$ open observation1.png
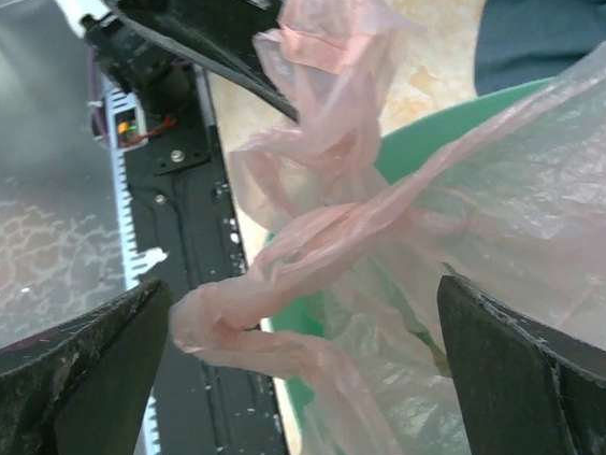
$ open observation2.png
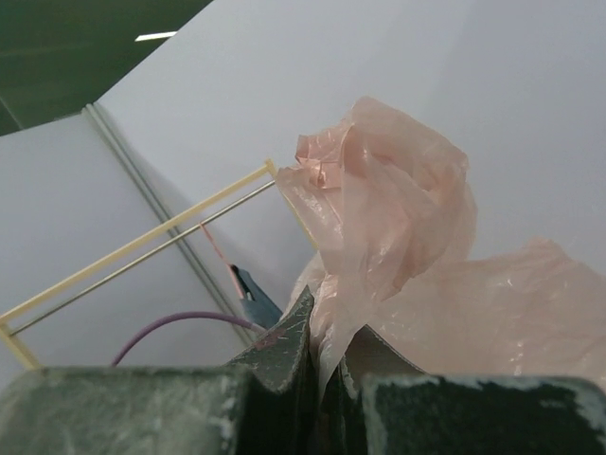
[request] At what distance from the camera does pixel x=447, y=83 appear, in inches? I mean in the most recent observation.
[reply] 29.0 inches
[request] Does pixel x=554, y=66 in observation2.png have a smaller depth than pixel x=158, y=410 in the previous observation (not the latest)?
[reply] no
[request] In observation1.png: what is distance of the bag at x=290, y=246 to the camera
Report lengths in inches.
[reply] 4.6 inches
